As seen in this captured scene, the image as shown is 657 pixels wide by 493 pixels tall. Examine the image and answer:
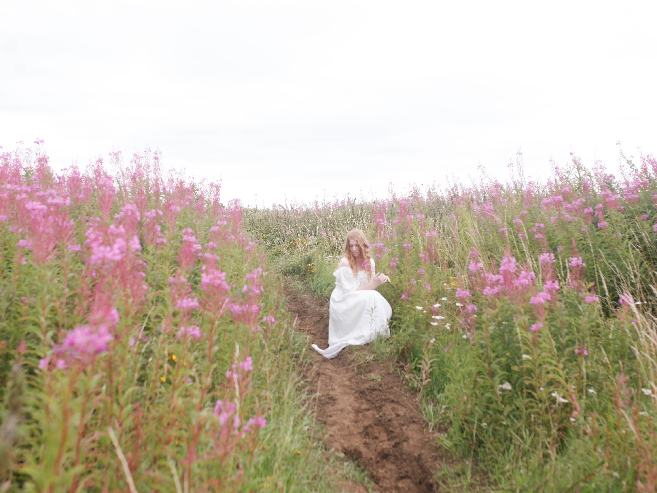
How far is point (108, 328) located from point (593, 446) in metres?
3.41

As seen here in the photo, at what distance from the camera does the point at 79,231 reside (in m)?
4.29

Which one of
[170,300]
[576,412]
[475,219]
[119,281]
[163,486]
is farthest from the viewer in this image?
[475,219]

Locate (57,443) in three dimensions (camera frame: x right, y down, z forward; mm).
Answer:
(-953, 691, 1433)

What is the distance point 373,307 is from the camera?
245 inches

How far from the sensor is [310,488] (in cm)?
314

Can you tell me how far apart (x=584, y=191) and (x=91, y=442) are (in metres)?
8.22

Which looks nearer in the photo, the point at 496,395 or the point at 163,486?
the point at 163,486

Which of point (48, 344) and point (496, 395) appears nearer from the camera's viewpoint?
point (48, 344)

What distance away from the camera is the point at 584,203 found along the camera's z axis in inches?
285

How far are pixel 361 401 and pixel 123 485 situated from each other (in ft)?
10.5

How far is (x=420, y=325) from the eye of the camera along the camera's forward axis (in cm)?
583

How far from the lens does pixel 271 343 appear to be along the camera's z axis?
4.87 meters

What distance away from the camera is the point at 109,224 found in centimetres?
302

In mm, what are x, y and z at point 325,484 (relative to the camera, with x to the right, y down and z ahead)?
(-29, 1828, 3233)

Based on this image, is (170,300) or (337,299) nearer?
(170,300)

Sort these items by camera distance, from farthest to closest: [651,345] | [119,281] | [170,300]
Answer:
1. [651,345]
2. [170,300]
3. [119,281]

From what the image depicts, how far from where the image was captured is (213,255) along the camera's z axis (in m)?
3.49

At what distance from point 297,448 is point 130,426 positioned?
5.10 feet

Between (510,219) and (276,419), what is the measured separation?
6303mm

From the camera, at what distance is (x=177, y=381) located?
2.26 m

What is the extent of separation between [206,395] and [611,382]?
3.48 m

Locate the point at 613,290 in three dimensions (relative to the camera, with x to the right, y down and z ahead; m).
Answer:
(3.84, 0.58, 5.73)
